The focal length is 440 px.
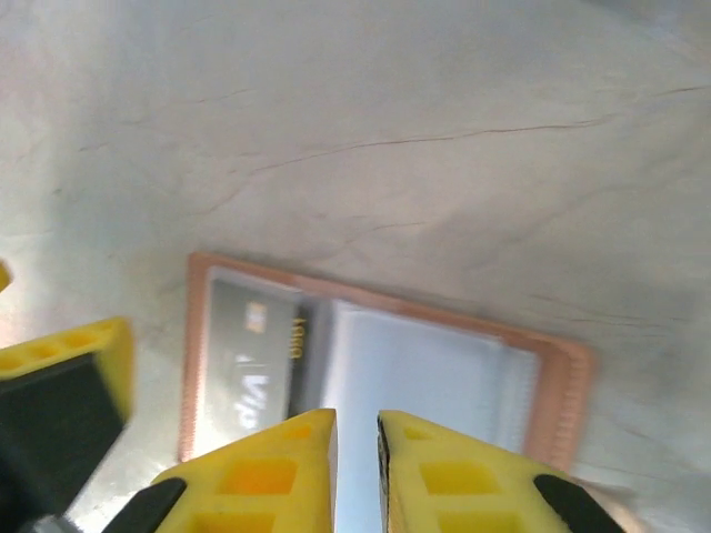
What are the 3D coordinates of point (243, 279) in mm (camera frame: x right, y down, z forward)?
(-45, 5, 185)

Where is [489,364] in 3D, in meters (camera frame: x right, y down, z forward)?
(0.043, 0.030, 0.135)

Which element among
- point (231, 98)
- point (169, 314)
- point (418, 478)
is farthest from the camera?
point (169, 314)

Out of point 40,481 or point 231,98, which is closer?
point 40,481

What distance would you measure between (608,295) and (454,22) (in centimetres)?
9.3

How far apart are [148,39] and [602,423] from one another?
241mm

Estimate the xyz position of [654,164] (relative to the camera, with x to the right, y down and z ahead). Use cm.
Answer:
(7.8, -2.6, 11.1)

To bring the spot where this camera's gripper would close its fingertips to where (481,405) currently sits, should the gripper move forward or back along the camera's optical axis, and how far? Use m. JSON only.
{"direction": "forward", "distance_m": 0.045}

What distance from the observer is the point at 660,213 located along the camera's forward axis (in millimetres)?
111

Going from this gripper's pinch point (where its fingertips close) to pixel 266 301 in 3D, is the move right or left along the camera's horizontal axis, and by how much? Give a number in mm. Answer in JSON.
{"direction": "left", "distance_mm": 36}

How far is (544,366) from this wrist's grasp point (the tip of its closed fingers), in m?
0.07

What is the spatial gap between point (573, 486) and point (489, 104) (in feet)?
0.35

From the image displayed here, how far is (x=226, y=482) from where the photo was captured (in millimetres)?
68

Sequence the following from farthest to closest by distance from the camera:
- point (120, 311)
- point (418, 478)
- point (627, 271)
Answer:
point (120, 311) → point (627, 271) → point (418, 478)

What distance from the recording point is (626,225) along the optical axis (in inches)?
4.51

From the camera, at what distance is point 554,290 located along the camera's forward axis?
124 mm

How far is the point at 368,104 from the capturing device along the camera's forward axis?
0.15m

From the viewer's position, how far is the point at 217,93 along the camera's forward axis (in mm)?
186

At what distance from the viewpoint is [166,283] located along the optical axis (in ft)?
0.69

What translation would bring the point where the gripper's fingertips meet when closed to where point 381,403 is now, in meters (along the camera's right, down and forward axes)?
(0.010, 0.013, 0.063)

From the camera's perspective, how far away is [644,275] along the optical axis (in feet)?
0.37

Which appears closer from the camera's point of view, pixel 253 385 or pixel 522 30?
pixel 522 30

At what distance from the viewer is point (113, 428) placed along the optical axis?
0.522 ft

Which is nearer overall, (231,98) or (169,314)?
(231,98)

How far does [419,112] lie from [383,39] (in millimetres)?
29

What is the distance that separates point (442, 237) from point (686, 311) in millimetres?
67

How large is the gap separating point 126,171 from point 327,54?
0.417ft
